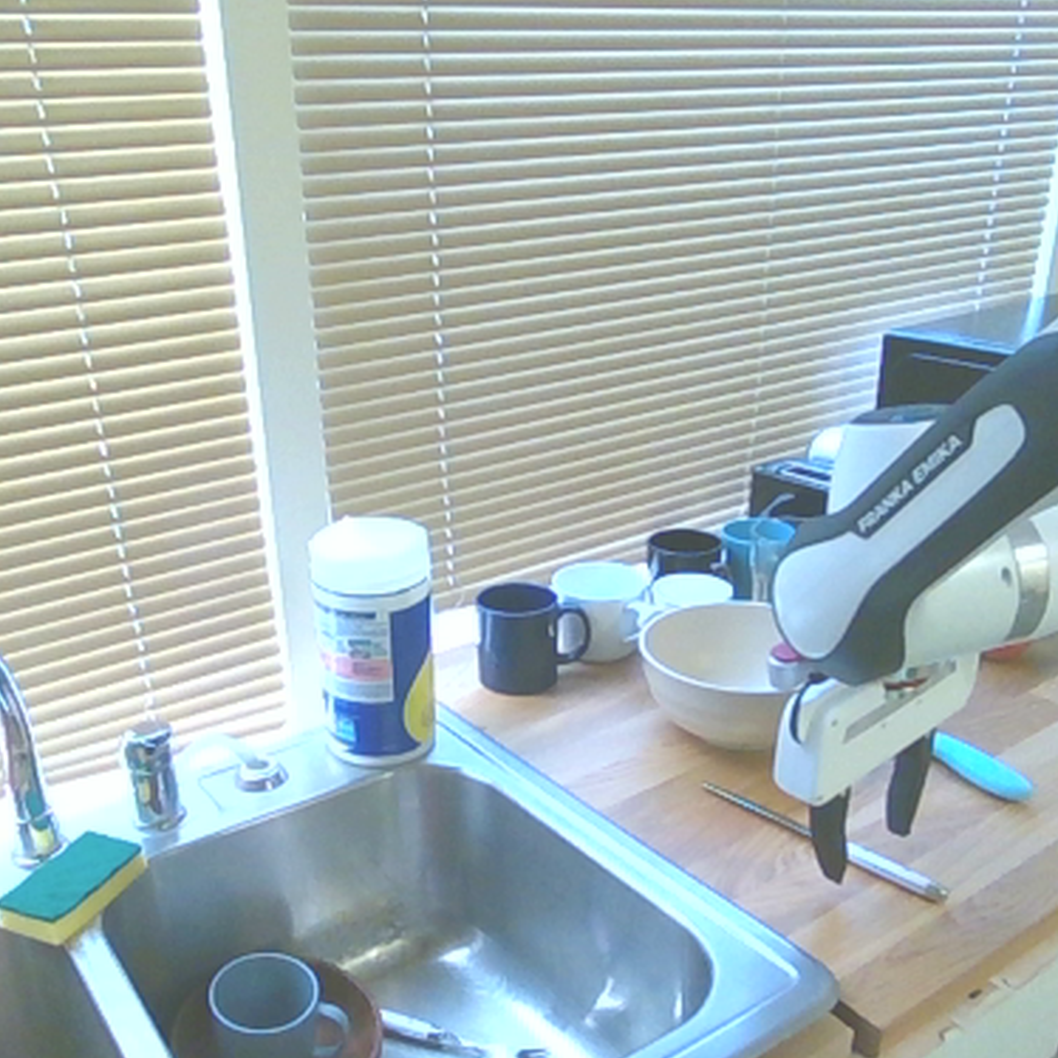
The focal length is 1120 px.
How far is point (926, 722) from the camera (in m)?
0.818
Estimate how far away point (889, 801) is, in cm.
87.4
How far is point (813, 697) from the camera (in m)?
0.745
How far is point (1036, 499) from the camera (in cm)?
50.6
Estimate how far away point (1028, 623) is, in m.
0.634
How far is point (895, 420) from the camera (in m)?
0.697
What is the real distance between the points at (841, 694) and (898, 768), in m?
0.153
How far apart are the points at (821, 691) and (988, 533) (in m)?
0.239
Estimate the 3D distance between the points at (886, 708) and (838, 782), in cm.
6.6
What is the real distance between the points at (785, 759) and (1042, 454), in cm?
32.1
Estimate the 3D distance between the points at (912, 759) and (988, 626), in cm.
24.7
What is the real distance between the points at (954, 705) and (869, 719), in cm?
11.0
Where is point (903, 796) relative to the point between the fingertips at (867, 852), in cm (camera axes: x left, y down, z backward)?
-3.0, -4.3, -0.4
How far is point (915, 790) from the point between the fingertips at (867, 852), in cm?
6.0
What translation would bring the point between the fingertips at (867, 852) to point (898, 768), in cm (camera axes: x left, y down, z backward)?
-2.4, -6.5, 0.0
